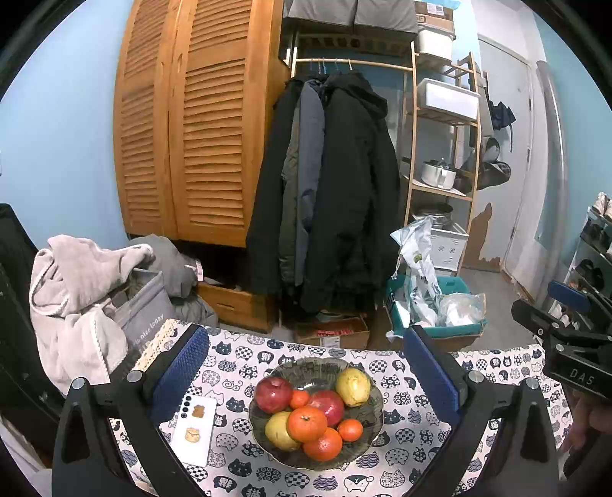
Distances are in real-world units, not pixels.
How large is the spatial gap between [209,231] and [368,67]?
104.3 cm

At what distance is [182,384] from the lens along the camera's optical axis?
80 millimetres

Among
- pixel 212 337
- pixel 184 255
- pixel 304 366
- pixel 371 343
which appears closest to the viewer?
pixel 304 366

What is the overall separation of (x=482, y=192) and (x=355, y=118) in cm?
144.9

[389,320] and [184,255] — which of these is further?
[184,255]

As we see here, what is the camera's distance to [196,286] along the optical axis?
0.973m

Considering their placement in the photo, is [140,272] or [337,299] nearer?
[140,272]

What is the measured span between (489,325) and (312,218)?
50.59 inches

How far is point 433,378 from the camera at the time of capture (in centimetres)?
7.4

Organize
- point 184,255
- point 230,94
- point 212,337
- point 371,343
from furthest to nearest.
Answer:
point 184,255
point 371,343
point 230,94
point 212,337

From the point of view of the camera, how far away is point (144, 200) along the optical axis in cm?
82.6

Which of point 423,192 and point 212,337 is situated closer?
point 212,337

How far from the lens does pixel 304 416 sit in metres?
0.291

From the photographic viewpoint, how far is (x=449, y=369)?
0.069 meters

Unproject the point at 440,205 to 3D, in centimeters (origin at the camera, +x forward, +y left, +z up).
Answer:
(93.4, -62.4, 24.2)

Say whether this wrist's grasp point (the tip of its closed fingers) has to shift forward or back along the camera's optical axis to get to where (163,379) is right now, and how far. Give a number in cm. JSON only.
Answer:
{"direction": "back", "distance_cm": 6.4}

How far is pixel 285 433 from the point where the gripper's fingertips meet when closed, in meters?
0.305

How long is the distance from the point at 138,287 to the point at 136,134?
2.116ft

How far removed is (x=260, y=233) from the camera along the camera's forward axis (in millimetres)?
711

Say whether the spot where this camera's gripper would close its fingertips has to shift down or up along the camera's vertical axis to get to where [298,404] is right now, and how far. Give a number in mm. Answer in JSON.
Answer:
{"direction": "down", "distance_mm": 238}

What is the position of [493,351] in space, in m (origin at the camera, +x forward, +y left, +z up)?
(0.456, -0.525, -0.259)

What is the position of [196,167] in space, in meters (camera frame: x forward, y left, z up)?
(0.724, 0.381, 0.321)

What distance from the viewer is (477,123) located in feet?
2.052

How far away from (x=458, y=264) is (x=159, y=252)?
3.859ft

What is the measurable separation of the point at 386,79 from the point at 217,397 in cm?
134.4

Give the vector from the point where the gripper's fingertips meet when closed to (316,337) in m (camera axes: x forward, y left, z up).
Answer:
(0.720, -0.046, -0.262)

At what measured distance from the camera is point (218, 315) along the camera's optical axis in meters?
1.021
